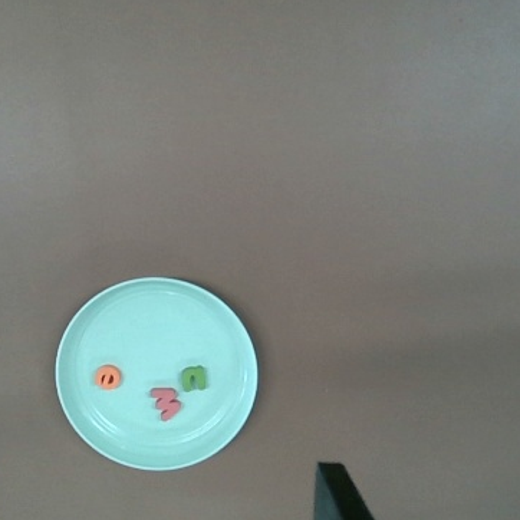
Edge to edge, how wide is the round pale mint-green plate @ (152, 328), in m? 0.20m
